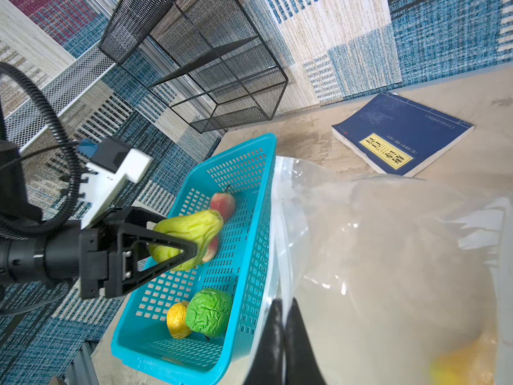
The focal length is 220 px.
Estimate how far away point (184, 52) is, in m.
0.620
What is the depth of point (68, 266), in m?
0.212
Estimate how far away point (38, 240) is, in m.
0.206
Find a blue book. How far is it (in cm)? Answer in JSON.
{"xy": [397, 132], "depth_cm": 36.1}
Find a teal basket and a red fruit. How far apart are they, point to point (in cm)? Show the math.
Teal basket: at (191, 361), depth ≈ 25.9 cm
Red fruit: at (221, 202), depth ≈ 48.3 cm
Difference across the image ≈ 16.8 cm
Depth difference = 48.3 - 25.9 = 22.4 cm
Total distance = sqrt(difference across the image^2 + depth difference^2) = sqrt(16.8^2 + 22.4^2) = 28.0 cm
